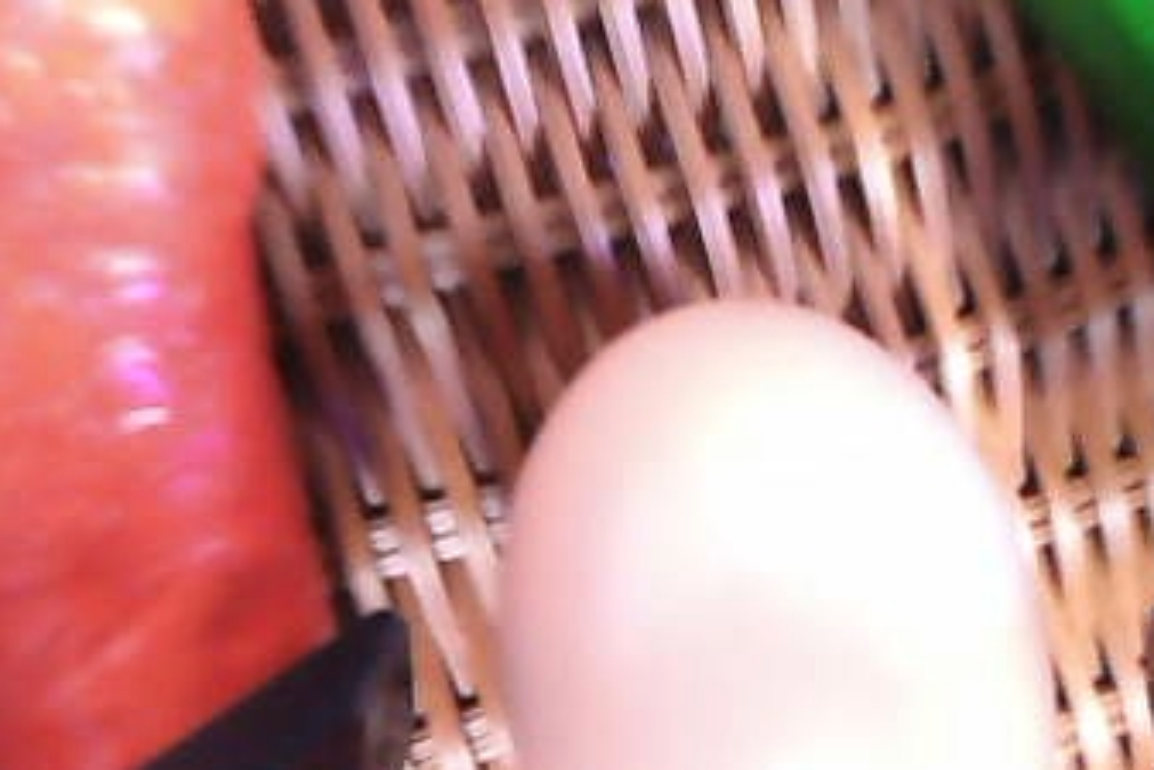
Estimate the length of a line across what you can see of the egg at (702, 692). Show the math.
Actual size: about 4.2 cm
Edges: (512, 723), (1040, 639)
Size in the image = sqrt((1040 - 512)^2 + (723 - 639)^2) = 535 px
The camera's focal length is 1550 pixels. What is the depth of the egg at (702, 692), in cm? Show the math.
Depth = focal length * actual size / size in the image = 1550 * 4.2 / 535 = 12.2 cm
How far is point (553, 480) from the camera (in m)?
0.122
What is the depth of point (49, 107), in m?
0.100
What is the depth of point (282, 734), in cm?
10.1
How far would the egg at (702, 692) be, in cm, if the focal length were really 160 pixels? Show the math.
Depth = focal length * actual size / size in the image = 160 * 4.2 / 535 = 1.3 cm
